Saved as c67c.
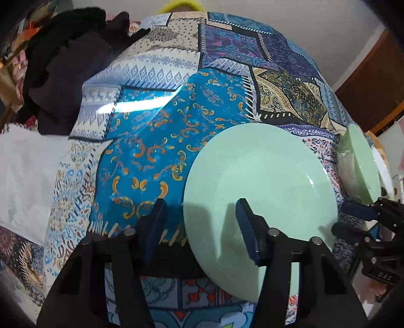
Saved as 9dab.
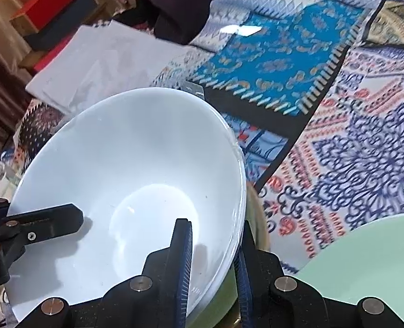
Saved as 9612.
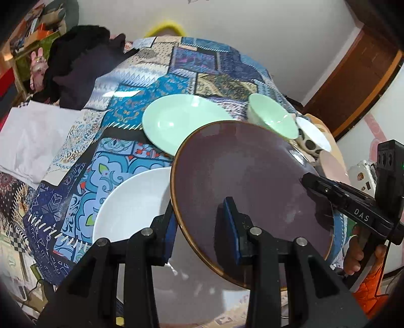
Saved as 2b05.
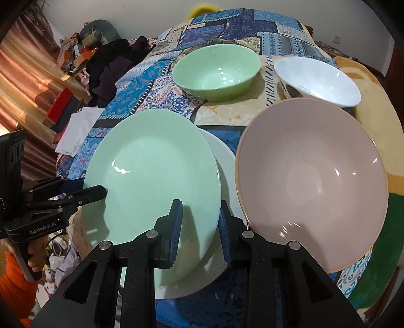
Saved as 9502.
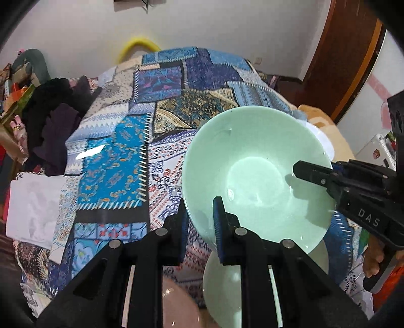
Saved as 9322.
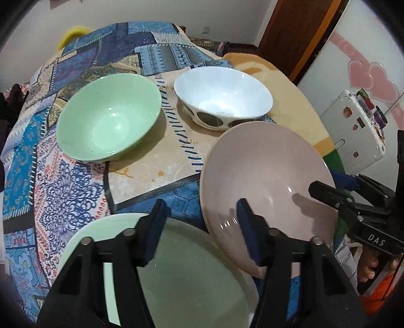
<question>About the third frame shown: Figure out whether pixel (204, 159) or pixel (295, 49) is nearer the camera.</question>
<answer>pixel (204, 159)</answer>
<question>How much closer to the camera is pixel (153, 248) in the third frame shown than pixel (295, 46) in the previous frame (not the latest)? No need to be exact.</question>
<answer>1.19 m</answer>
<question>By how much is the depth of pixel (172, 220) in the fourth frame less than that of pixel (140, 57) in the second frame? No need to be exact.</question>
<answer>0.49 m</answer>
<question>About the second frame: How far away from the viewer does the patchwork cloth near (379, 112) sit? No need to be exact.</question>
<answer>0.23 m</answer>
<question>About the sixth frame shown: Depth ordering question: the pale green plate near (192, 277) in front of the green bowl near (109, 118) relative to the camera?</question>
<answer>yep</answer>
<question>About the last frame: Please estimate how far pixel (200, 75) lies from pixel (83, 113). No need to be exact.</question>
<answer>0.19 m</answer>
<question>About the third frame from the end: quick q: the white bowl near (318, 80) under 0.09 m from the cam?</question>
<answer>nope</answer>
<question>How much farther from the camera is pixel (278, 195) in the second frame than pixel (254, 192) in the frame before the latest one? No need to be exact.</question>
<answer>0.07 m</answer>
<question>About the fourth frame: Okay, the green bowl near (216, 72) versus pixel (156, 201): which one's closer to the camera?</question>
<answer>pixel (156, 201)</answer>
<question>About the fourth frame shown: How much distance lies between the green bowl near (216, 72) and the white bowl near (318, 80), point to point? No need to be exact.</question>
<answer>0.19 m</answer>
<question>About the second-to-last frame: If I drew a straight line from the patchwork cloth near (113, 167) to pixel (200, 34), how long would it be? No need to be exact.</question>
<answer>1.38 m</answer>
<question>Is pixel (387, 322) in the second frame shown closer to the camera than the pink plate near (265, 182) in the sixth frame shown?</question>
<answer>yep</answer>
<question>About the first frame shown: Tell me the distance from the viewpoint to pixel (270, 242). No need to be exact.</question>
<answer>0.07 m</answer>
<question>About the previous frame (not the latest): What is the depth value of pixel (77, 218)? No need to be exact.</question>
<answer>0.21 m</answer>
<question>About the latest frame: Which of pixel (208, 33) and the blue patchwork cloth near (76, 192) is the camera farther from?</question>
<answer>pixel (208, 33)</answer>
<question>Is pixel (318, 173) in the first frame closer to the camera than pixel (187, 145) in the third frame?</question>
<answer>nope</answer>
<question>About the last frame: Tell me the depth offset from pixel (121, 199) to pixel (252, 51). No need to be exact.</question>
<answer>1.52 m</answer>
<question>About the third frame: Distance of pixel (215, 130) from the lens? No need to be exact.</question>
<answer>0.15 m</answer>
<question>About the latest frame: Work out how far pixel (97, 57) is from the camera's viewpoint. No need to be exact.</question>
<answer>0.32 m</answer>
